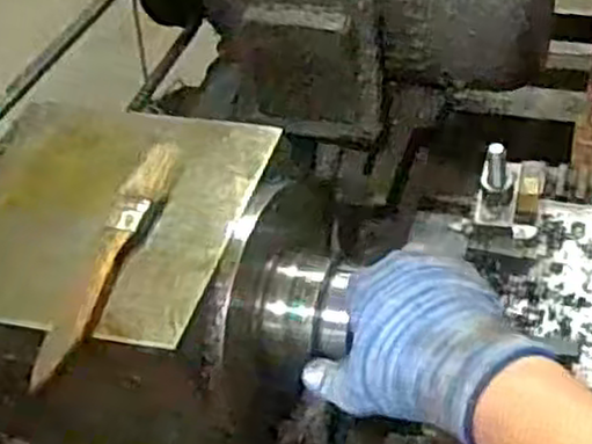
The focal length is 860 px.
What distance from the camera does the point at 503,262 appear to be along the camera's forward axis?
0.56 m

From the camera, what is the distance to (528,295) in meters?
0.54

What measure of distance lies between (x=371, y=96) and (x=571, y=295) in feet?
0.86

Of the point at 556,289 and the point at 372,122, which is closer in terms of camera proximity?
the point at 556,289

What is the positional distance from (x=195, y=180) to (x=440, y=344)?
7.15 inches

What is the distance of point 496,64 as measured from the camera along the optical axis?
72.3 cm

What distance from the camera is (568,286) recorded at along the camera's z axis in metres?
0.54

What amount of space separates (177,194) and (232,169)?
1.29 inches

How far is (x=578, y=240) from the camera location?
55.4 cm

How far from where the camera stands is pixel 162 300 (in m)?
0.47

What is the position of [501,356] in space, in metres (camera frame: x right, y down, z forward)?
(0.094, 0.062, 0.391)

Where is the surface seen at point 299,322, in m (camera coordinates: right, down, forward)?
(0.004, 0.057, 0.510)

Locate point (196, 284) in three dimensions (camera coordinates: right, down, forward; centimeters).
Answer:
(-4.9, 3.1, 47.5)

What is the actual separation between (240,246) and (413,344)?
11.9 centimetres

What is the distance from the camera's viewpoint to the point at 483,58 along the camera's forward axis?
72.2 centimetres

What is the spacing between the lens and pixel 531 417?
14.58 inches

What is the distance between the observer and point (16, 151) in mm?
572

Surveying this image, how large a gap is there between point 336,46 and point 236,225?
232mm

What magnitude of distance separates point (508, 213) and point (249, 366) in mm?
221
